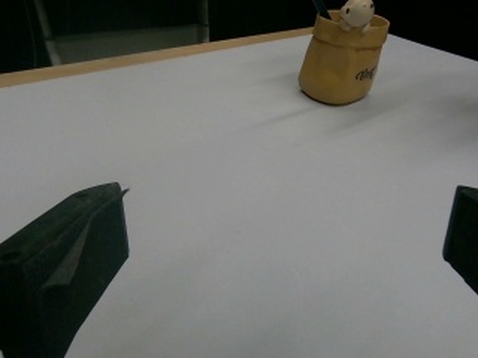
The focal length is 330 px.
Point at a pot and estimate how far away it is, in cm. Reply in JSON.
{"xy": [342, 60], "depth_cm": 31.1}
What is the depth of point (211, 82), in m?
0.371
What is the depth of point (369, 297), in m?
0.168
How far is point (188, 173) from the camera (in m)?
0.238
